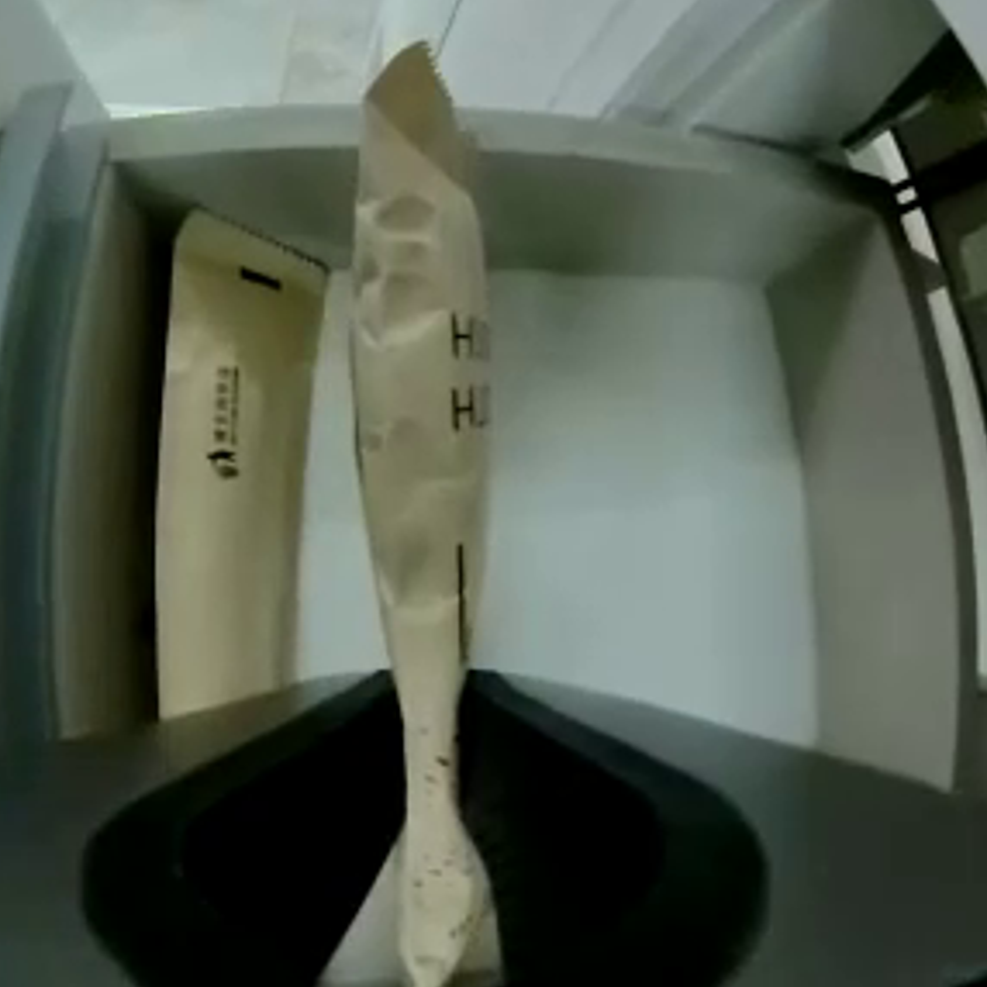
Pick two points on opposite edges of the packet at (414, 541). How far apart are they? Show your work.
Actual span: about 2.3 cm
Edge pixels: (367, 543), (481, 540)
Span in pixels = sqrt((481 - 367)^2 + (543 - 540)^2) = 114 px
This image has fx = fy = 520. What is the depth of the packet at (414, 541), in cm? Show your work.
Distance = focal length * actual span / span in pixels = 520 * 2.3 / 114 = 10.5 cm
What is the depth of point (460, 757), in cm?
9.8
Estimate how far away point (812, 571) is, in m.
0.15
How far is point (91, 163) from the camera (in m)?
0.11
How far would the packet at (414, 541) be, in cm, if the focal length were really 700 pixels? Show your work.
Distance = focal length * actual span / span in pixels = 700 * 2.3 / 114 = 14.1 cm
